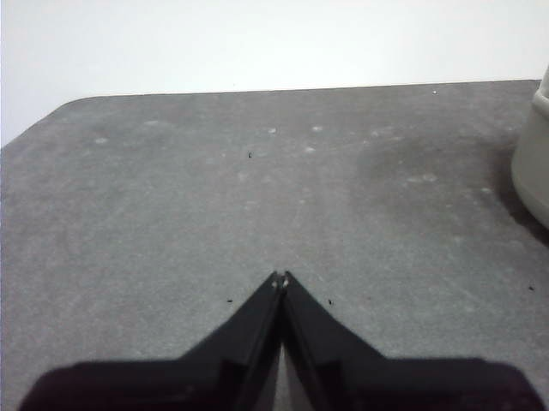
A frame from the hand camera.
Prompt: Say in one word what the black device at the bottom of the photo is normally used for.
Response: Grasping

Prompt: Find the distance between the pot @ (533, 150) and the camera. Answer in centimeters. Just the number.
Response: 31.9

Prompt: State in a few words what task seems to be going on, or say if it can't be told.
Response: Can't tell; no clear task visible

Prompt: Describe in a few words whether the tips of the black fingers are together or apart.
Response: Together, closed

